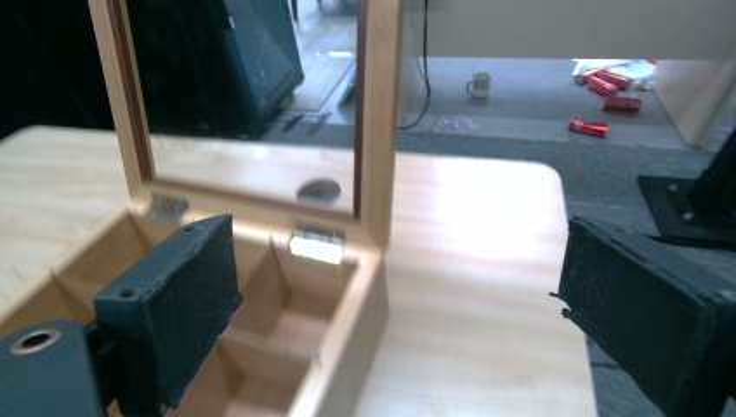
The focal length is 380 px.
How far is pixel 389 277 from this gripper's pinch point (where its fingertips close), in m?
0.218

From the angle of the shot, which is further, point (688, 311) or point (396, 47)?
point (396, 47)

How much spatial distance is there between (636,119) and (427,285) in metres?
1.713

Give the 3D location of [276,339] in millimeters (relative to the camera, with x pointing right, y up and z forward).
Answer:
(-70, -102, 292)

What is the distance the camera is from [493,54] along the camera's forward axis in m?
1.414

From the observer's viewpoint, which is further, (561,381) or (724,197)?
(724,197)

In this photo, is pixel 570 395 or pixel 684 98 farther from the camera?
pixel 684 98

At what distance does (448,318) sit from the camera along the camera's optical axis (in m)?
0.289

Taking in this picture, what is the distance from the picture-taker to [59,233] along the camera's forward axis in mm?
413

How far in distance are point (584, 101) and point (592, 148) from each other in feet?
1.264

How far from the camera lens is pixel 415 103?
1725mm

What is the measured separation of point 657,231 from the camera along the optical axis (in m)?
1.121

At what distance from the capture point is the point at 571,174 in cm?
135.9

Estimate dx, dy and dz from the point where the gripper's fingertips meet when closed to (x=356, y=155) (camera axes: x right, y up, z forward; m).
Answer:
(-0.015, 0.039, 0.123)

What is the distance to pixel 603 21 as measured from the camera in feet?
4.086

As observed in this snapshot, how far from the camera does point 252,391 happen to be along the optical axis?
26.1 cm

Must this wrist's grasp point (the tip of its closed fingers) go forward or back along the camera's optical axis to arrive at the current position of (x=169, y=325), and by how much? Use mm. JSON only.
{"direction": "back", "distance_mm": 47}

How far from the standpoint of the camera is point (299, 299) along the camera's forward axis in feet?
1.011

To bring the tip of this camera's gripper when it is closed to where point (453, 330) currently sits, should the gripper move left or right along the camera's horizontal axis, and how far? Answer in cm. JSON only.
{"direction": "right", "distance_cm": 5.6}

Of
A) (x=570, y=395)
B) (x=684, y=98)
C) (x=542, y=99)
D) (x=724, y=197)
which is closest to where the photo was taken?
(x=570, y=395)

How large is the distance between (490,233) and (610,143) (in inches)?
56.33

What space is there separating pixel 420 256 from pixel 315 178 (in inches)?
4.69

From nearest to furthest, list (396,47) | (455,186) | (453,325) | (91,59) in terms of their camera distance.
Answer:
(396,47) → (453,325) → (455,186) → (91,59)

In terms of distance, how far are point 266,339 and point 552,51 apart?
1.455m

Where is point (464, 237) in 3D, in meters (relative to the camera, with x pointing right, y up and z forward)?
(0.089, -0.027, 0.347)

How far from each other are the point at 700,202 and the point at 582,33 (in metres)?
0.658

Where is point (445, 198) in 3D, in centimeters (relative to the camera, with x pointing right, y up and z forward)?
(8.0, 0.9, 38.8)
